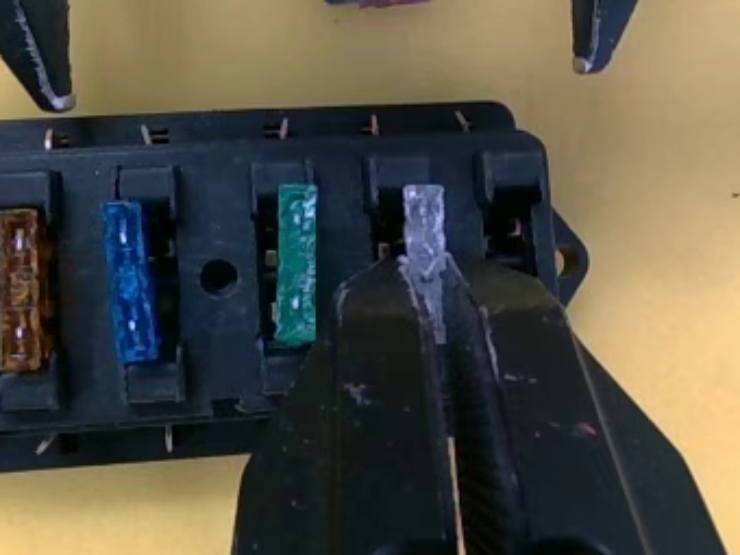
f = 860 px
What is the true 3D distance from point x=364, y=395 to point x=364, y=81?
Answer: 8.2 cm.
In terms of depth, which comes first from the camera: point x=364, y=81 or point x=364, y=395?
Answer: Point x=364, y=395.
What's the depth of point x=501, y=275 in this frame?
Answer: 9.7 cm.
